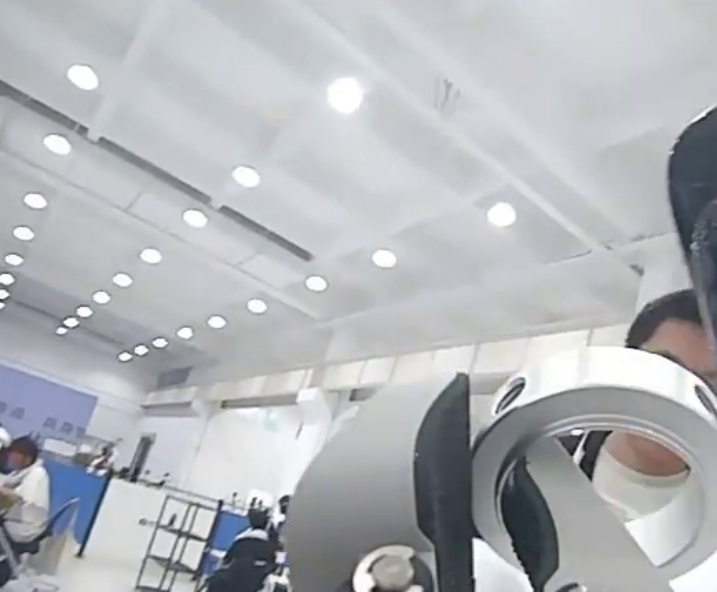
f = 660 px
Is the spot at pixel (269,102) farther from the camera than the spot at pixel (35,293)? No
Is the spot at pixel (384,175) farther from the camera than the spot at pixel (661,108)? Yes
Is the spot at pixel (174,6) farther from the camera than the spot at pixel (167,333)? No
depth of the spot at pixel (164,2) 5.52m
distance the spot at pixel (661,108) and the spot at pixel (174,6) 3.61m
